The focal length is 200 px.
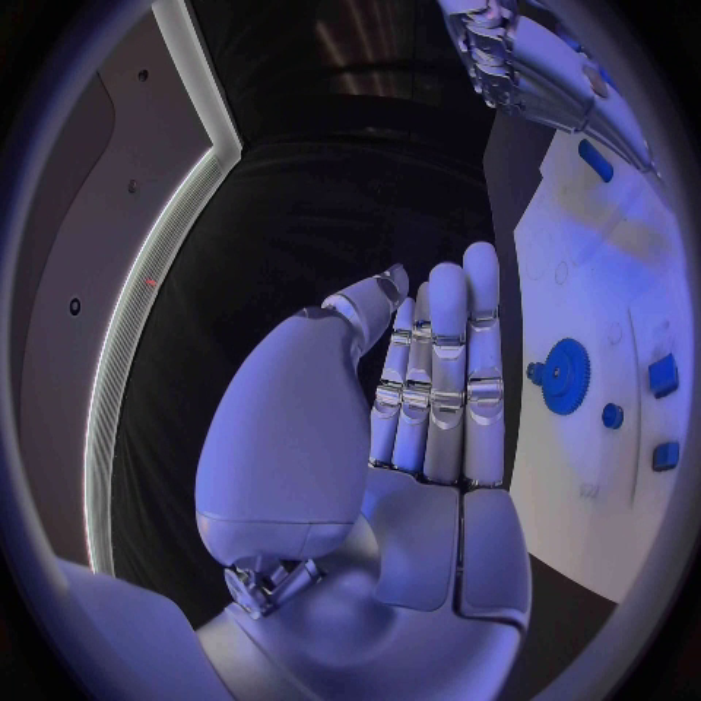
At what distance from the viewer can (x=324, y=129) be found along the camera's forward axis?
3.353ft

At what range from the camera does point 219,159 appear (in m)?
0.968

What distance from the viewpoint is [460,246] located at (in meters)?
0.766

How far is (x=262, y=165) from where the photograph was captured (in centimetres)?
102.9

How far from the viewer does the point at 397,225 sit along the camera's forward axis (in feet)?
2.644

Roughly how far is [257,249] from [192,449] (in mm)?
754

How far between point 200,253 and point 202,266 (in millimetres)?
97

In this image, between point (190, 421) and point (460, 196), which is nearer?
point (190, 421)

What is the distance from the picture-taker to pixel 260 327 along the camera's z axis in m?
0.715

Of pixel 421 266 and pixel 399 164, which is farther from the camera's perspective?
pixel 399 164

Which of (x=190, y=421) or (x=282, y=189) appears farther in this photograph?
(x=282, y=189)

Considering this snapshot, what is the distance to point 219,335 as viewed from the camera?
720 mm

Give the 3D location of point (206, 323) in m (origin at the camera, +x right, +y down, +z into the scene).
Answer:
(-0.651, -0.101, 0.739)

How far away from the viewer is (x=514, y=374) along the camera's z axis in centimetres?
24.9

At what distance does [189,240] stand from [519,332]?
60.01 inches

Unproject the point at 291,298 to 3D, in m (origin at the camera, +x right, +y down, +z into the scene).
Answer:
(-0.242, -0.165, 0.738)

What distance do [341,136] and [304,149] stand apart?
25.6 centimetres
